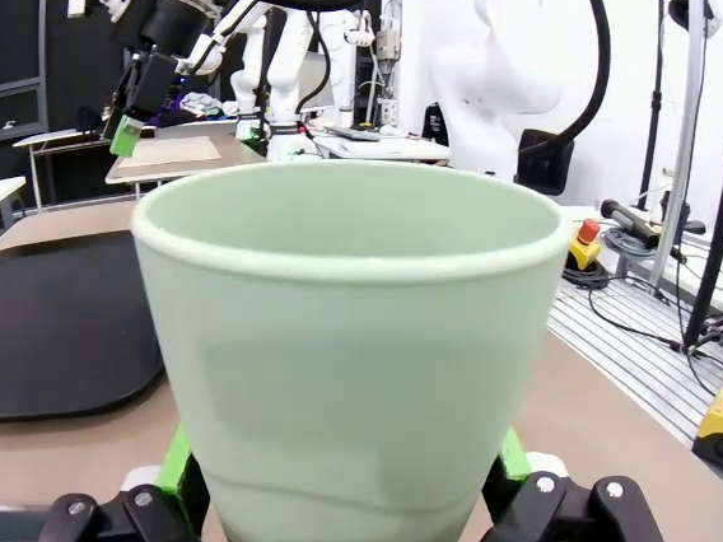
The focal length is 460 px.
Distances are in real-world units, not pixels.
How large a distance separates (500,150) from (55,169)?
4.405 metres

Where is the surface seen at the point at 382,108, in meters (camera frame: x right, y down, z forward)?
(0.227, -1.687, 4.593)

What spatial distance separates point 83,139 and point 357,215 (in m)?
4.542

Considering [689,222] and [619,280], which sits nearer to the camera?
[619,280]

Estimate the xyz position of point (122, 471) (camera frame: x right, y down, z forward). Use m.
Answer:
(-0.123, 0.103, 0.199)

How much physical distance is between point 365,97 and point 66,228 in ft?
14.076

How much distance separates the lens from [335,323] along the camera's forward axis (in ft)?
0.200

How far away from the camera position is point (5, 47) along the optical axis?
10.414 ft

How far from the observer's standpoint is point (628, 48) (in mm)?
2189

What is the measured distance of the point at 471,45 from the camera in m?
0.651

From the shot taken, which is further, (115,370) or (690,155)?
(690,155)

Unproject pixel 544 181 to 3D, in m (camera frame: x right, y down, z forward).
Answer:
(1.174, -0.580, 2.768)

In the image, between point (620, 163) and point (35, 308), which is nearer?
point (35, 308)

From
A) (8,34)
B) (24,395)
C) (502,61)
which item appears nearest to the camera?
(24,395)

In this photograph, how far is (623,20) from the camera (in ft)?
7.080

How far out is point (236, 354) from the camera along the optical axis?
0.065 meters

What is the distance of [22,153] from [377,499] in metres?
5.089

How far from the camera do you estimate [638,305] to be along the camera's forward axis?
0.748 metres

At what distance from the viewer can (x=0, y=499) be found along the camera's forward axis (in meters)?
0.163

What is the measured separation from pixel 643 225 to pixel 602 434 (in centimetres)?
81.8

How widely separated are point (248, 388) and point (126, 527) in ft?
0.176

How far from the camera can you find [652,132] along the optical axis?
3.965ft

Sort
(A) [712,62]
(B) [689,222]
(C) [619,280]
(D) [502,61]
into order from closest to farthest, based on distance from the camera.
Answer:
(D) [502,61], (C) [619,280], (B) [689,222], (A) [712,62]
